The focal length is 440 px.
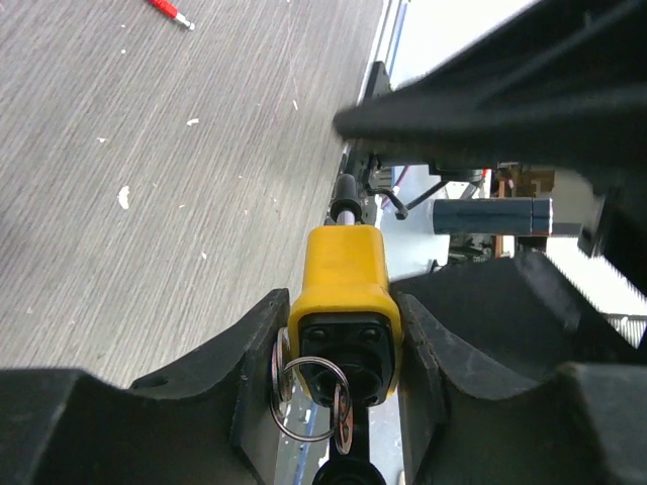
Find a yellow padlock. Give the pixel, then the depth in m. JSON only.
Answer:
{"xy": [345, 278], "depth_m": 0.113}

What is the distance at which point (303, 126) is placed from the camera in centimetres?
36.9

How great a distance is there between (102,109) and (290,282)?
19.2 centimetres

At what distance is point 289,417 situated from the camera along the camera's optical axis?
35.3 centimetres

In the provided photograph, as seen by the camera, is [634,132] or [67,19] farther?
[67,19]

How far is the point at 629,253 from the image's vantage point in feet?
0.473

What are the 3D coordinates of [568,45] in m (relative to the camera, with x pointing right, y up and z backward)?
(0.058, 0.047, -0.100)

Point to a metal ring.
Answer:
[307, 400]

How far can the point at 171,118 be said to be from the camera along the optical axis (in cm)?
23.6

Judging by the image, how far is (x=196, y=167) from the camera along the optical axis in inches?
9.97

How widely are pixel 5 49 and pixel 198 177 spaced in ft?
0.352

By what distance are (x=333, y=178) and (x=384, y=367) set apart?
32.8 cm

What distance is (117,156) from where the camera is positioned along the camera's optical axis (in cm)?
20.6

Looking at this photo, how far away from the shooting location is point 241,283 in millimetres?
293

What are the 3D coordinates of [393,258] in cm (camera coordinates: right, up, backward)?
(9.8, -2.2, -60.4)

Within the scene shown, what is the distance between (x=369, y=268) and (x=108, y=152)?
147 mm

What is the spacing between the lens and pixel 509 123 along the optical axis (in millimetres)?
95

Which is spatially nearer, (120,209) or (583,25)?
(583,25)
